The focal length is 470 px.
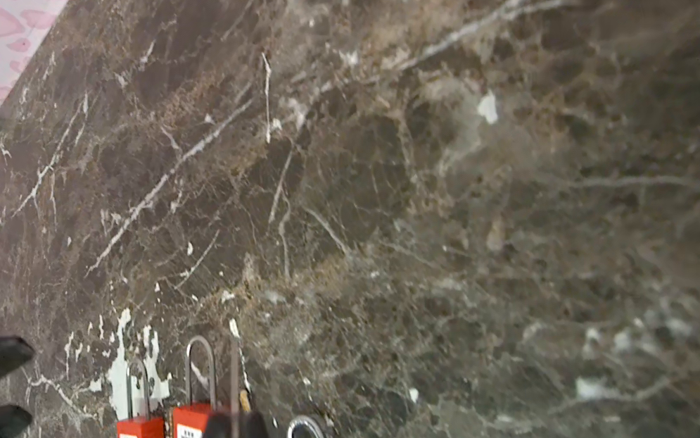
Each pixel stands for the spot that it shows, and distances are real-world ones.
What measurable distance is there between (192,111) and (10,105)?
1.691ft

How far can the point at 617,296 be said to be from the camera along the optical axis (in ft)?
0.615

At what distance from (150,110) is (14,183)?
38.8cm

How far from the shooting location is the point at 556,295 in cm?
19.8

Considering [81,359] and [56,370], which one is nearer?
[81,359]

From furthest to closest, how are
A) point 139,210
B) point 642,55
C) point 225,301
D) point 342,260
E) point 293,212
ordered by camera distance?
point 139,210 > point 225,301 > point 293,212 > point 342,260 > point 642,55

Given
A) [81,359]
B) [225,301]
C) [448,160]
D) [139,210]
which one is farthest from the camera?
[81,359]

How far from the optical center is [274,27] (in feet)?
0.940

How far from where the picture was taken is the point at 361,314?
245 millimetres

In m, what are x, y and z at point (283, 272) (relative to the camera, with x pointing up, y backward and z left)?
(-0.028, -0.276, 0.040)

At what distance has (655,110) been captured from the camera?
18.2 cm

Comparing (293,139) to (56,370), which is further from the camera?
(56,370)

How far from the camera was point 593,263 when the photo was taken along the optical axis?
7.54 inches

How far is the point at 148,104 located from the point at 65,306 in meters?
0.240

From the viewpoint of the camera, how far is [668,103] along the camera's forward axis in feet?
0.590

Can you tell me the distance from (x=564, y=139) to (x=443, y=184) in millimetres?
47

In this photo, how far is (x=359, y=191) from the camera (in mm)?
247

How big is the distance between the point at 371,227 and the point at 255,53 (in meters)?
0.136

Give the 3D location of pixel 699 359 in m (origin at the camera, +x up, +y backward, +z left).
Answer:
(-0.038, -0.176, -0.100)

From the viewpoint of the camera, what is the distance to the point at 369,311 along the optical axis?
0.795 ft

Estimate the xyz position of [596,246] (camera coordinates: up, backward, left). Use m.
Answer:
(-0.008, -0.191, -0.081)

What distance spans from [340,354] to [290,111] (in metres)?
0.128

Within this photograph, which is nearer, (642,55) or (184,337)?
(642,55)
